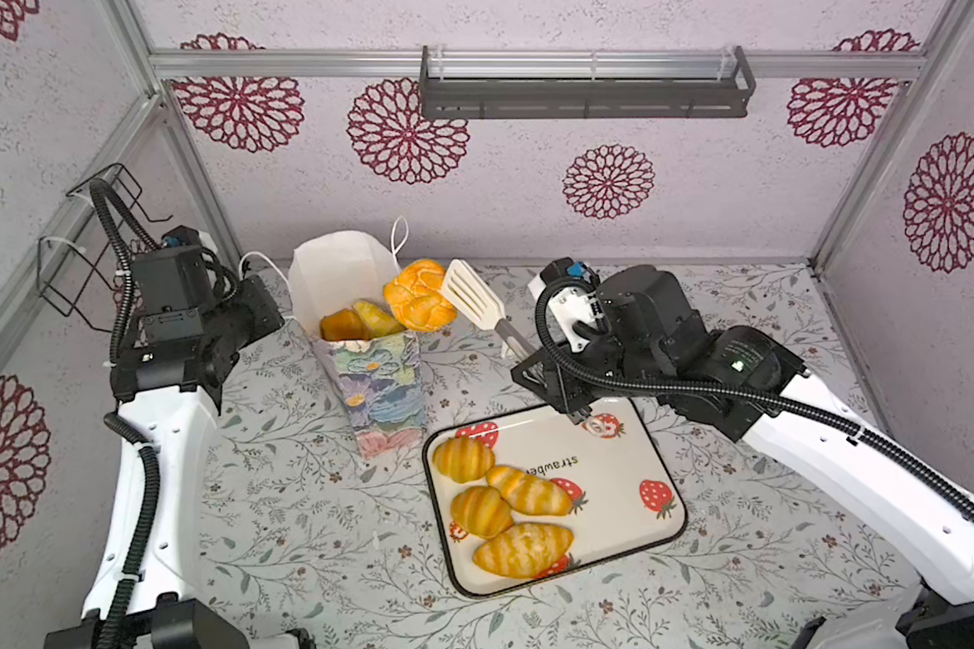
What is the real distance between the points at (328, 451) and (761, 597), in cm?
66.5
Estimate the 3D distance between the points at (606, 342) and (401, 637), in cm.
50.3
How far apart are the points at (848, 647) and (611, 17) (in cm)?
84.4
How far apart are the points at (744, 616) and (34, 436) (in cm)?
92.8
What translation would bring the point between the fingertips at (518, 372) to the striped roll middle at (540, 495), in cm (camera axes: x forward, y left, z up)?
19.6, -3.7, -19.4
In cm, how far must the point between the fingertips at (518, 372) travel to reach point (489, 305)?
8.2
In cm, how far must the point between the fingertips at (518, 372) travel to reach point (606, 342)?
12.9
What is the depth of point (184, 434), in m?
0.489
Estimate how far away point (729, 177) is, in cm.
113.8
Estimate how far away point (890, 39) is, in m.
0.943
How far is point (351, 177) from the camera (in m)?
1.127
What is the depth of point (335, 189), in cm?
114.3
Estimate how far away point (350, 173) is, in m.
1.119
